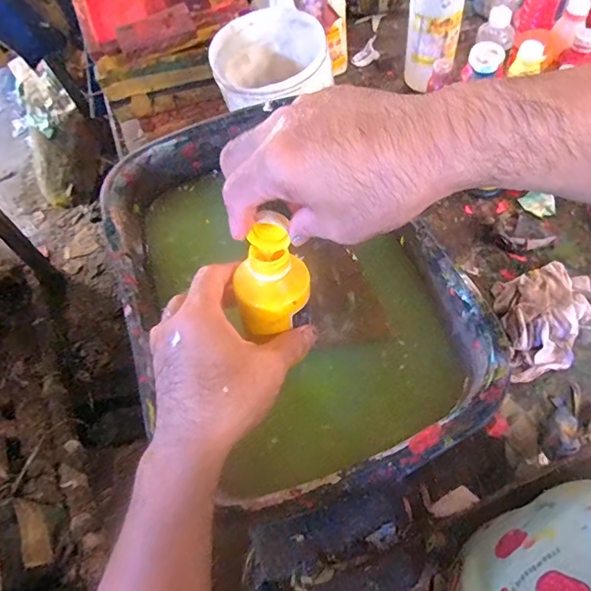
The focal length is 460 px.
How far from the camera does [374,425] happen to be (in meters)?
0.456

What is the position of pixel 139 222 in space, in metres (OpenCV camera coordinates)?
(-0.192, -0.092, 0.591)

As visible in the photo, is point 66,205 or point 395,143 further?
point 66,205

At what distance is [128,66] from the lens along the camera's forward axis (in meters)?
0.730

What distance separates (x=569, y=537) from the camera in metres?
0.329

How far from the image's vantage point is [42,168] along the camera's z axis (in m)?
2.109

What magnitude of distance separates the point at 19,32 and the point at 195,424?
6.083 feet

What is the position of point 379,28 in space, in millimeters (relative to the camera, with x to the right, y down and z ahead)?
(174, -546, 920)

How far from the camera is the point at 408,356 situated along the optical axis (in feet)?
1.556

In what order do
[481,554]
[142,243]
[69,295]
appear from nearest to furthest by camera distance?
1. [481,554]
2. [142,243]
3. [69,295]

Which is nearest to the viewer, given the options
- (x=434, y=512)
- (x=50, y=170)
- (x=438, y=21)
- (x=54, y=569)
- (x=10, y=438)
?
(x=434, y=512)

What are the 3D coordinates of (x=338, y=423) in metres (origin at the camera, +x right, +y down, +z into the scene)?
(0.044, 0.128, 0.458)

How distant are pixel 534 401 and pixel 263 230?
0.391 metres

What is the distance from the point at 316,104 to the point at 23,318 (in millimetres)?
1769

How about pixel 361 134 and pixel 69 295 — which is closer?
pixel 361 134

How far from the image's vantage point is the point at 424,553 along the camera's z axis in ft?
1.533

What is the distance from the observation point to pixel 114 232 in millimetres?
535

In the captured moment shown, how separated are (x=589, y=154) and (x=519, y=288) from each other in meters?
0.367

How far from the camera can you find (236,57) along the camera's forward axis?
0.701m

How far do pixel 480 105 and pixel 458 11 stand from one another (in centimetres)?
58.8

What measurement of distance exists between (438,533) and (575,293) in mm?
322

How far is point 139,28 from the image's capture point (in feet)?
2.240
